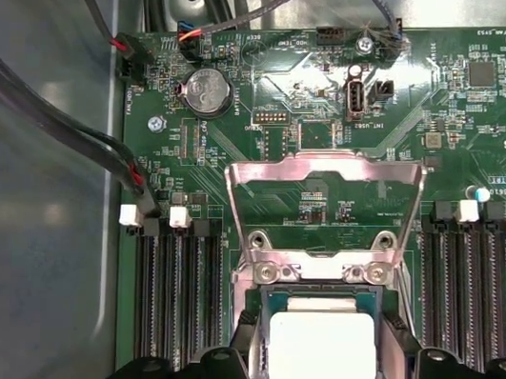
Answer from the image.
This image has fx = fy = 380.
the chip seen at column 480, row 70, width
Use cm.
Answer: 1.1 cm
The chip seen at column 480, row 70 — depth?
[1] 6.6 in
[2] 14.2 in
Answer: 1
